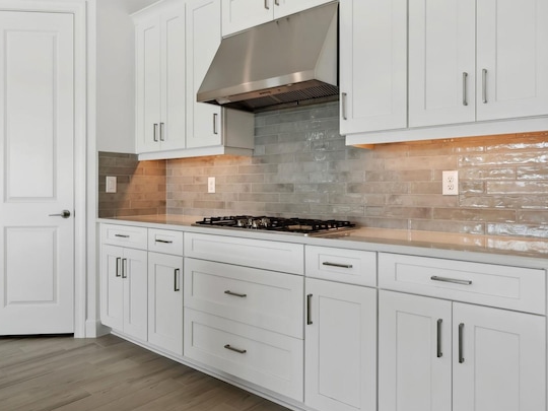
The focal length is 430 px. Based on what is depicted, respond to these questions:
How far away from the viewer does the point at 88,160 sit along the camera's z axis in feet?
11.3

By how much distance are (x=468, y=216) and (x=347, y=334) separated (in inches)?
34.1

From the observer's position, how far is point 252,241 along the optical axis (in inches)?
91.6

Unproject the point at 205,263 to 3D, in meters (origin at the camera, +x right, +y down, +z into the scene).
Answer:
(-0.41, 0.34, 2.60)

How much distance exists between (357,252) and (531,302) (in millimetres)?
682

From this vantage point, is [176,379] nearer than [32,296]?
Yes

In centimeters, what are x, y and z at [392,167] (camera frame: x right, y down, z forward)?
(68, -21, 247)

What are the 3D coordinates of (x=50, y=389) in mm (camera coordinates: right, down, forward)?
(-1288, 1057, 2549)

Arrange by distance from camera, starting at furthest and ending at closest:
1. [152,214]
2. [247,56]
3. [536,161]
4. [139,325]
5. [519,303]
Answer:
[152,214] → [139,325] → [247,56] → [536,161] → [519,303]

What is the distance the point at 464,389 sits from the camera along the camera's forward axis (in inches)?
64.7

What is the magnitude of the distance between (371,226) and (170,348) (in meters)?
1.50

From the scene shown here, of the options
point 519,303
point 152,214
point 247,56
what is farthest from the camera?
point 152,214

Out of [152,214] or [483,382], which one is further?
[152,214]

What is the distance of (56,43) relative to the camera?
11.2ft

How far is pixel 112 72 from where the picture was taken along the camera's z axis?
3523 mm

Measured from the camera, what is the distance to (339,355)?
78.5 inches

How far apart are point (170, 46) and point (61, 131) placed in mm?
1094

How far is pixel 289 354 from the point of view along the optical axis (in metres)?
2.19

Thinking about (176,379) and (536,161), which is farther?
(176,379)

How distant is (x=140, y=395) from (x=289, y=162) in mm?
1680

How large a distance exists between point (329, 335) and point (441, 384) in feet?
1.72

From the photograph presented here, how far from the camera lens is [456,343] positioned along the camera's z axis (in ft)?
5.44

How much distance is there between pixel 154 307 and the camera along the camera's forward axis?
9.68 feet
